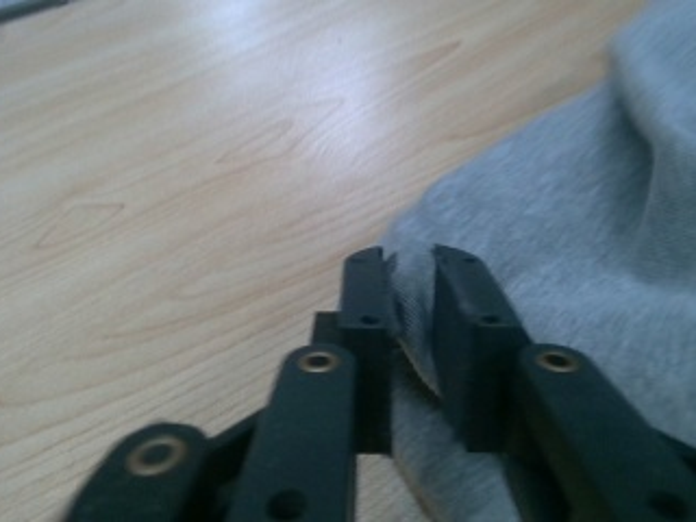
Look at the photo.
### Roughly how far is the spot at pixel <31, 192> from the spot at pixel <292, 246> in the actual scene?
My estimate is 10.7 cm.

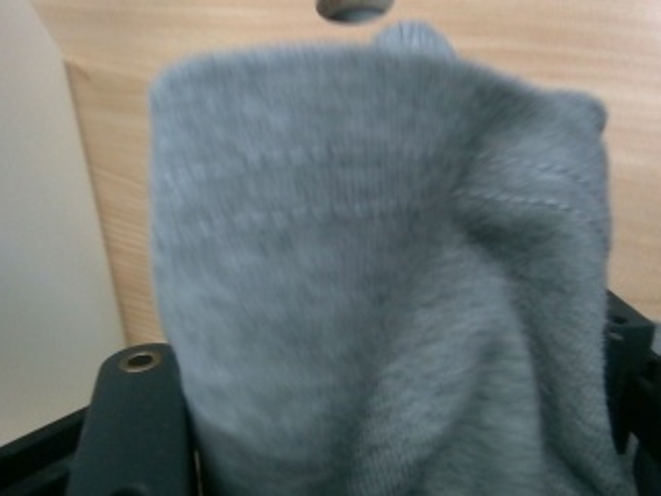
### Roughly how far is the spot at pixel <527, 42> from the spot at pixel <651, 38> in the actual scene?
My estimate is 6.4 cm.

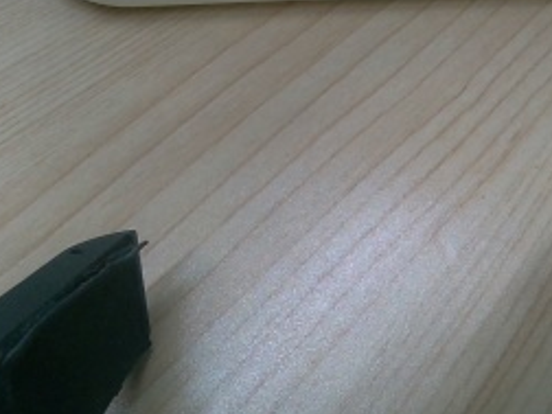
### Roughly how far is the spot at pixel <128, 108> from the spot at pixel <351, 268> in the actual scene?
My estimate is 7.2 cm.

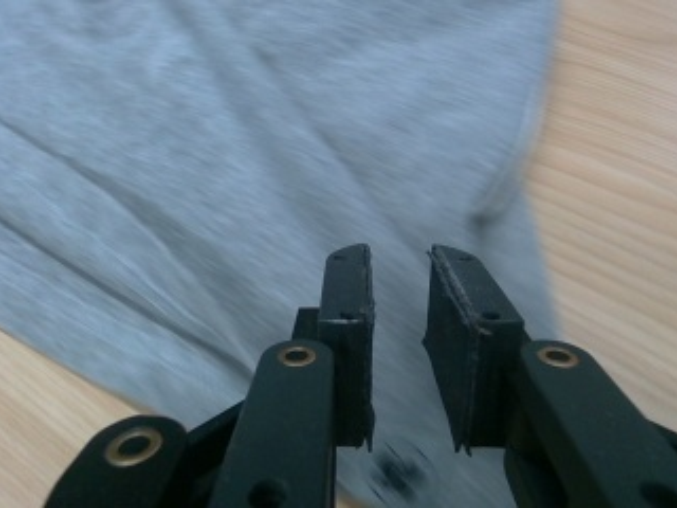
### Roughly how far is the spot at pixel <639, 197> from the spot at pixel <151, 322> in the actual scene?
My estimate is 18.0 cm.

